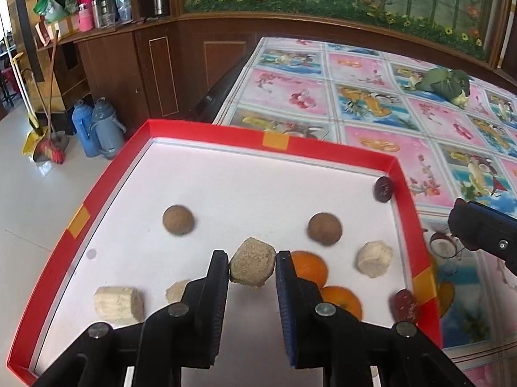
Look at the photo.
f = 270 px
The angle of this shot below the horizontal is 47 deg.
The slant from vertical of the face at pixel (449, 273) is 90 deg.
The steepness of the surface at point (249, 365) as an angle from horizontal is 2 deg.
